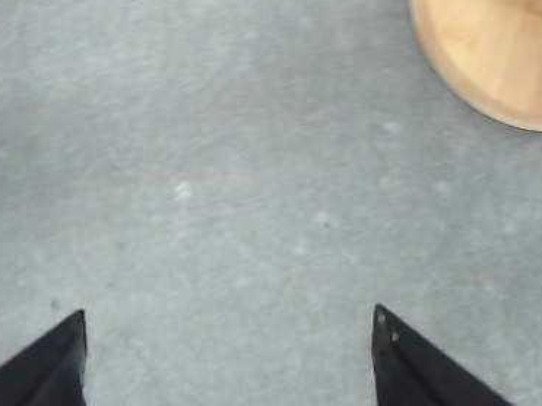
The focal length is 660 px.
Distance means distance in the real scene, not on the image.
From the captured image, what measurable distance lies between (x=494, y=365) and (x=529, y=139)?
0.133 meters

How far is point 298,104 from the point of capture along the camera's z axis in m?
0.374

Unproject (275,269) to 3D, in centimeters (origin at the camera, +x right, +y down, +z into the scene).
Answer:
(0.2, 3.5, 35.5)

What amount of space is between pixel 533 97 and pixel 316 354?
19.3 cm

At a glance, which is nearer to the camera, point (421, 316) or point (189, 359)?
point (189, 359)

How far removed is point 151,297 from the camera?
0.339 m

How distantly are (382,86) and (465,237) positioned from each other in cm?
9.7

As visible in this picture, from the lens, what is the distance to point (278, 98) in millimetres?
372

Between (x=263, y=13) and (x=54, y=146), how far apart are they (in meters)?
0.140

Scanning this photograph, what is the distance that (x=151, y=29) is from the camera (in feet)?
1.190

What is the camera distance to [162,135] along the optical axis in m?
0.355

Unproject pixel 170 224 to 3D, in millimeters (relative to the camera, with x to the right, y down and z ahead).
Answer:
(-53, 11, 347)

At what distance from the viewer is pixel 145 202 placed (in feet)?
1.137

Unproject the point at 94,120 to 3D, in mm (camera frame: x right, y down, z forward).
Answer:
(-94, -44, 348)

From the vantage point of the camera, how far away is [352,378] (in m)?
0.354

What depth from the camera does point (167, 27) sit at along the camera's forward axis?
0.365 m

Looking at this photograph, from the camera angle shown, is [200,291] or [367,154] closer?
[200,291]

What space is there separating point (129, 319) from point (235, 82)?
0.462 feet

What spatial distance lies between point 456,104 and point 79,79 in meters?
0.216

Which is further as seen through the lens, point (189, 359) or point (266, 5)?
point (266, 5)

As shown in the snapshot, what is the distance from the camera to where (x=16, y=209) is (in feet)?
1.089
